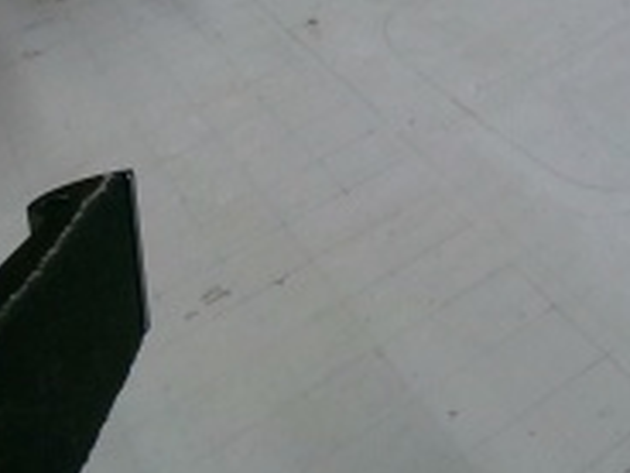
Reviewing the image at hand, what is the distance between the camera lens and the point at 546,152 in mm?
245

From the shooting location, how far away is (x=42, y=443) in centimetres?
7.6

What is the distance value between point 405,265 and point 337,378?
0.04m

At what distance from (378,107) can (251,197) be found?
0.06 metres

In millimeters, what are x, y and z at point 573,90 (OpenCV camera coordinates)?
(93, -52, 261)

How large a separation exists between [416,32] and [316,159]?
0.265 ft

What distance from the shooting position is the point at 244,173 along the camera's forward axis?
0.885ft

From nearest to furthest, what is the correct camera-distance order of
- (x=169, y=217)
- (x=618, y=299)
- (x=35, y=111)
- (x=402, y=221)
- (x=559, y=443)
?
(x=559, y=443)
(x=618, y=299)
(x=402, y=221)
(x=169, y=217)
(x=35, y=111)

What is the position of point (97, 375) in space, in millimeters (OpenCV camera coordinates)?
(-24, 16, 86)

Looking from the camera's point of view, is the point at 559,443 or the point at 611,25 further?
the point at 611,25

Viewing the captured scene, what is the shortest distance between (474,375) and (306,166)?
3.99 inches

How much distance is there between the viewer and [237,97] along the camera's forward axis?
0.986ft

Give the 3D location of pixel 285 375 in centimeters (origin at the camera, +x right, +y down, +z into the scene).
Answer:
(-0.8, 3.8, 21.1)

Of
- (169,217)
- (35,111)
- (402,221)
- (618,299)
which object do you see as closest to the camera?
(618,299)

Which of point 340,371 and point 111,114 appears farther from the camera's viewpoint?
point 111,114

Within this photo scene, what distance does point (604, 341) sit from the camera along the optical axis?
0.20 metres

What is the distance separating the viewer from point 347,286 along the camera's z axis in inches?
8.91

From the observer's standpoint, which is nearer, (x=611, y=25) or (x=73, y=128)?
(x=611, y=25)

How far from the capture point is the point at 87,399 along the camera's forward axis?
8.4 centimetres

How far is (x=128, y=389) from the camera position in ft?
0.72

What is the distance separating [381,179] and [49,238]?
18.0 centimetres

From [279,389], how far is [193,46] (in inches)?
7.16

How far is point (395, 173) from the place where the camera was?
0.25 meters
